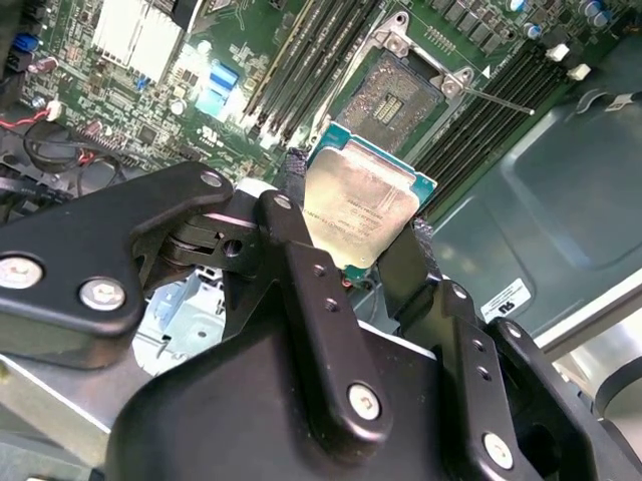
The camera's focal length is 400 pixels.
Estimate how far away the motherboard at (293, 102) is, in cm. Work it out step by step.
Physical span ~ 36.2 cm
Edge pixels: (26, 102), (553, 102)
Apparent span = 553 - 26 = 527 px
Distance = focal length * physical span / apparent span = 400 * 36.2 / 527 = 27.5 cm
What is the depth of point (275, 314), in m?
0.09
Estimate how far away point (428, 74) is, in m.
0.26
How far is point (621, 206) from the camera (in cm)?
19.3
